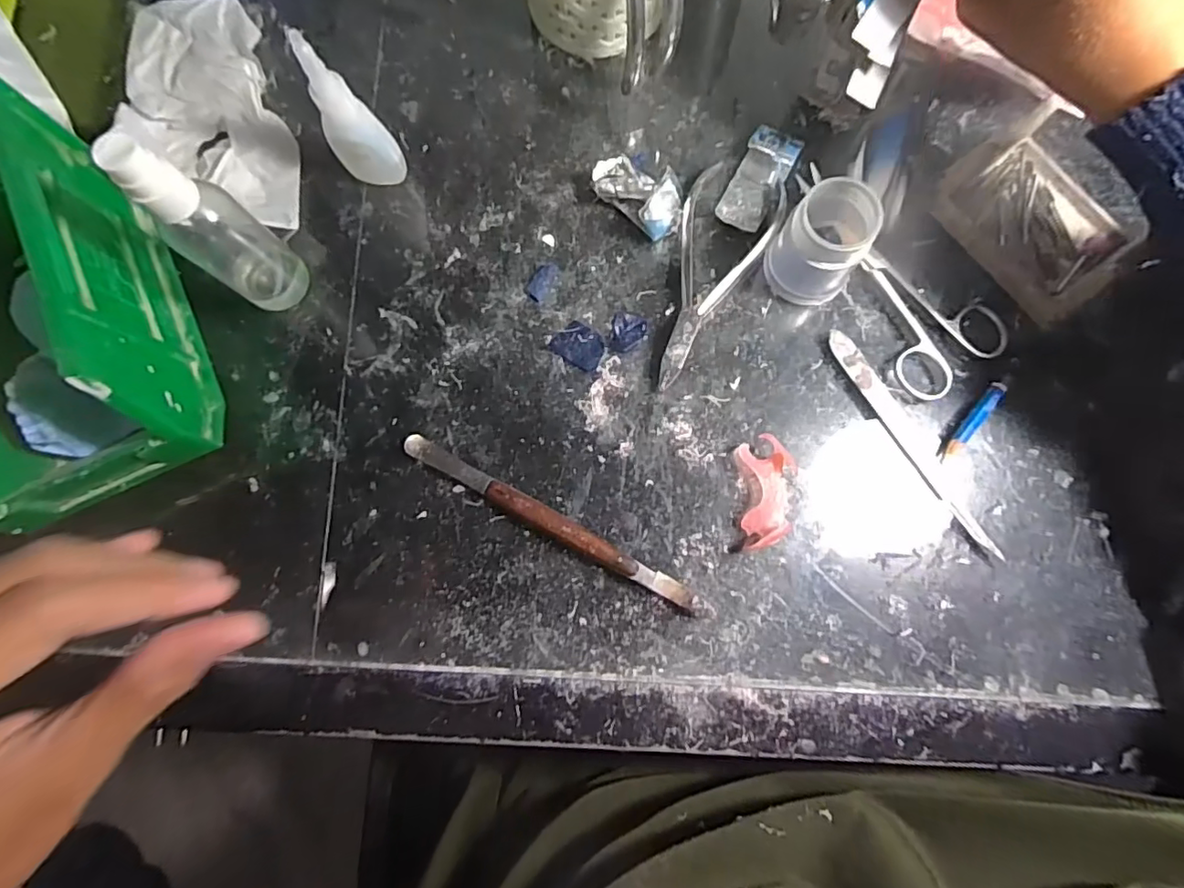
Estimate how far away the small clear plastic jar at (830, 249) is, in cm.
28.4
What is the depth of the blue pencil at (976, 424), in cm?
28.6
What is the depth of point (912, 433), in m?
0.287
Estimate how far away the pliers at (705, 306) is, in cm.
30.3
